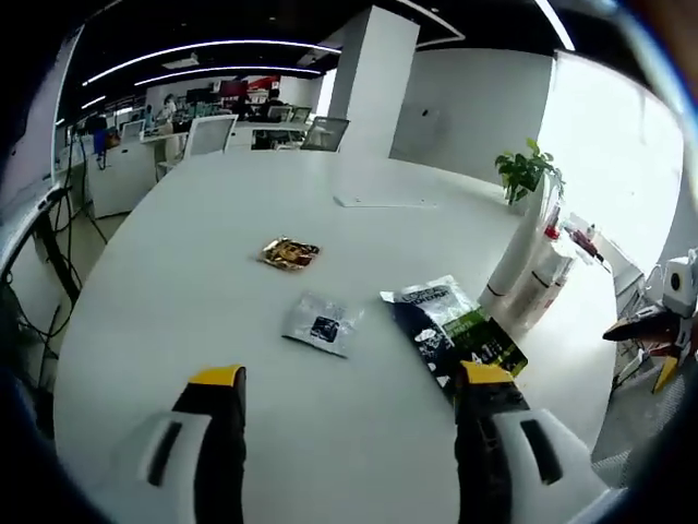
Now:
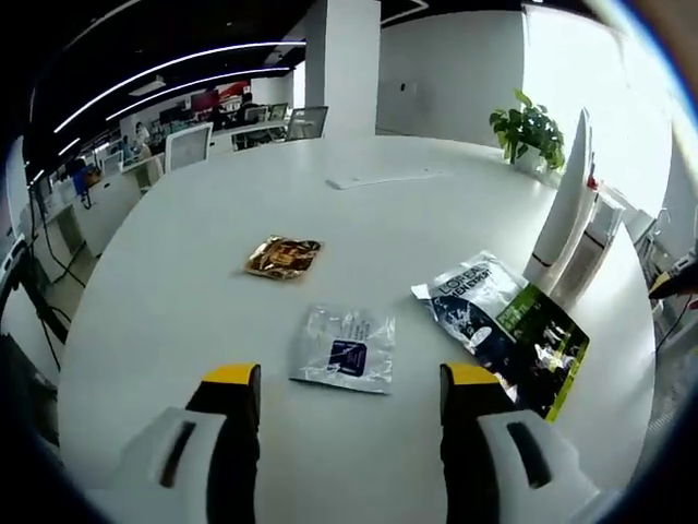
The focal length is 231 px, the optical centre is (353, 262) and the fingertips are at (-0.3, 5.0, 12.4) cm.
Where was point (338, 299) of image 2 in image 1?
[326, 290]
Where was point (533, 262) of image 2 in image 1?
[487, 291]
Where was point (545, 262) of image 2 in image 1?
[496, 292]
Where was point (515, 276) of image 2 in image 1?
[468, 299]
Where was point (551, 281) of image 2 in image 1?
[503, 308]
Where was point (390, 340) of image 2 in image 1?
[357, 325]
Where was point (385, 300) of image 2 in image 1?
[360, 297]
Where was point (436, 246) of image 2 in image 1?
[412, 266]
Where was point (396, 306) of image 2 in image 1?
[367, 303]
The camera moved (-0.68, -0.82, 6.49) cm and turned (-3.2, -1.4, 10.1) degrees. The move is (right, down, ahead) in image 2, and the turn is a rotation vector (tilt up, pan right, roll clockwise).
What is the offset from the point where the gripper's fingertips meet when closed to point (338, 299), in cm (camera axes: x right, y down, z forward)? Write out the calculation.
Match in image 1: (326, 290)
Lens distortion: small
Corrected for the turn = (326, 290) rotated by (3.2, 1.4, -10.1) degrees = (336, 281)
Disparity in y = 281 - 299 = -18 px
Pixels from centre = 281 - 262 = 19 px
Depth = (focal length * move down - pixels from centre * move ahead) / disparity = (231 * (-0.82) - 19 * 6.49) / (-18) = (-189.42 - 123.31) / (-18) = -312.73 / (-18) = 17.4 cm
Right of the camera = (x - centre x) * depth / focal length = (338 - 353) * 17.4 / 231 = -1.1 cm
Down from the camera = (y - centre y) * depth / focal length = (299 - 262) * 17.4 / 231 = 2.8 cm
Offset = (right, down, depth) - fingertips = (-1.1, 2.8, 17.4) - (-0.3, 5.0, 12.4) = (-0.8, -2.2, 5.0) cm
Would closing now pinch that exact spot? no
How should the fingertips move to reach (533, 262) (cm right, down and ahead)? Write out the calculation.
Match in image 1: (487, 291)
Lens distortion: too large to triangulate
Depth ~ 17.7 cm
Right of the camera ~ 17.9 cm
Down from the camera ~ 0.0 cm
Offset = (right, down, depth) - fingertips = (17.9, 0.0, 17.7) - (-0.3, 5.0, 12.4) = (18.2, -5.0, 5.3) cm
Would closing now pinch that exact spot? no
